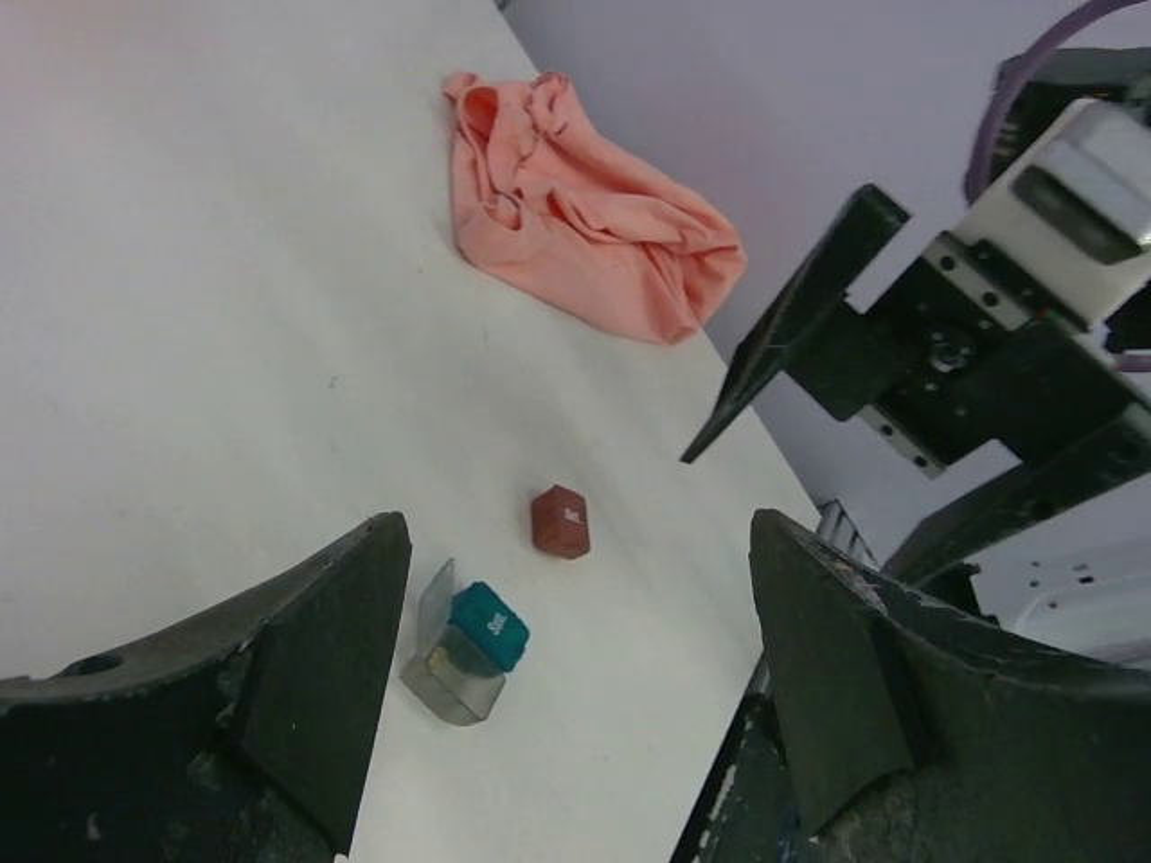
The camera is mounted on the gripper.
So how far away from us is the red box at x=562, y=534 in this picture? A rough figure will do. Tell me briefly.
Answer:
The camera sees the red box at x=562, y=534 at a depth of 16 inches.
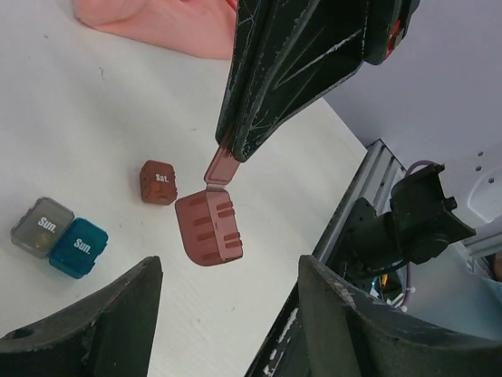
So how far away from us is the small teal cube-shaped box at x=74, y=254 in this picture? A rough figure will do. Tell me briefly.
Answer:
The camera sees the small teal cube-shaped box at x=74, y=254 at a depth of 10 inches.
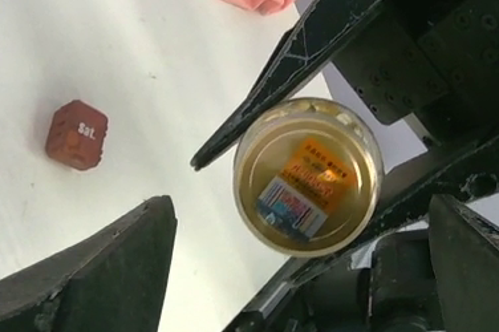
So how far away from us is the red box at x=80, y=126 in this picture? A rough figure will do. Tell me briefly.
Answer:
The camera sees the red box at x=80, y=126 at a depth of 13 inches.
